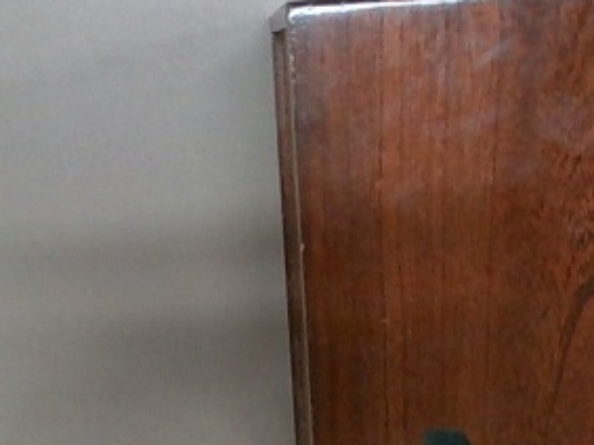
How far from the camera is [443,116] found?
1.243 feet

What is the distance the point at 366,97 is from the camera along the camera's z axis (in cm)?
37.4

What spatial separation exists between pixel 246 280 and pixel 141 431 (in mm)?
141

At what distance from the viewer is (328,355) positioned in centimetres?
40.0

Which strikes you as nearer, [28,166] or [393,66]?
[393,66]

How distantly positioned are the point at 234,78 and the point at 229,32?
0.108 ft

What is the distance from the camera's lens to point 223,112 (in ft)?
1.892

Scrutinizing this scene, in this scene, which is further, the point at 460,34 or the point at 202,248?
the point at 202,248

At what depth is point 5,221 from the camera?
58.1 centimetres

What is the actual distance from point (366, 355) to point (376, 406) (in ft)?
0.085

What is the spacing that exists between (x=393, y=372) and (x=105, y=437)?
11.95 inches

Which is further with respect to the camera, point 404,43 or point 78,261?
point 78,261

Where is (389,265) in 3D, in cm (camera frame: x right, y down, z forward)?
(4.3, 1.9, 39.2)

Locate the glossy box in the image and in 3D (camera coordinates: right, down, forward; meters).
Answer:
(563, 282), at (0.125, 0.027, 0.400)

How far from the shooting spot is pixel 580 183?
391 millimetres

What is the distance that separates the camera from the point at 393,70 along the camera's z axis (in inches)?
14.67

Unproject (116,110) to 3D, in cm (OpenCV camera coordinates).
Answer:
(-12.9, -8.1, 57.0)

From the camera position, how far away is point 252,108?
57.8 cm
